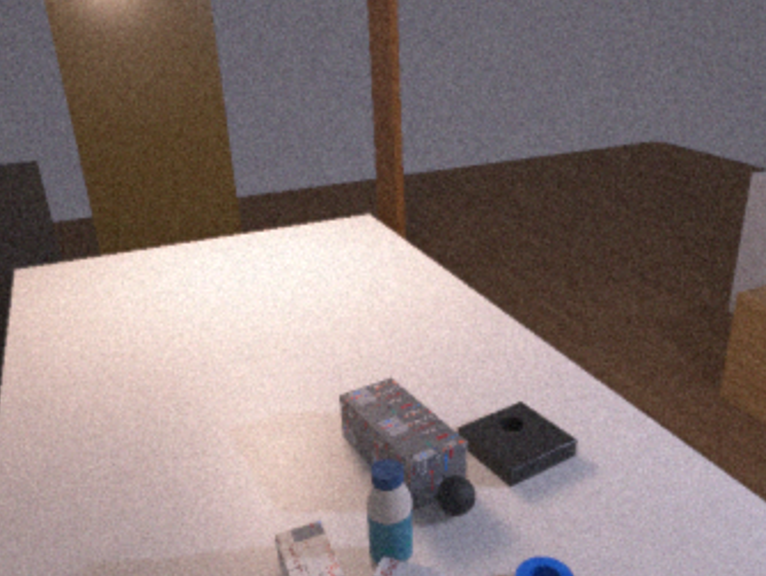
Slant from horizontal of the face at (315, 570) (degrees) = 0°
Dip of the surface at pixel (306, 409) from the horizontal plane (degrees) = 0°
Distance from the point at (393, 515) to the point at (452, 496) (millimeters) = 103 millimetres
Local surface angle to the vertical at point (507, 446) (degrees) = 90°
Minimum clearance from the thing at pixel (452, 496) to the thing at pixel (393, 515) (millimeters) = 54 millimetres
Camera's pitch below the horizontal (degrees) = 23°
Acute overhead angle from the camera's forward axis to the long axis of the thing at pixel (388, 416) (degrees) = 28°
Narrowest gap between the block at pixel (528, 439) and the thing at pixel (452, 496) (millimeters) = 52 millimetres
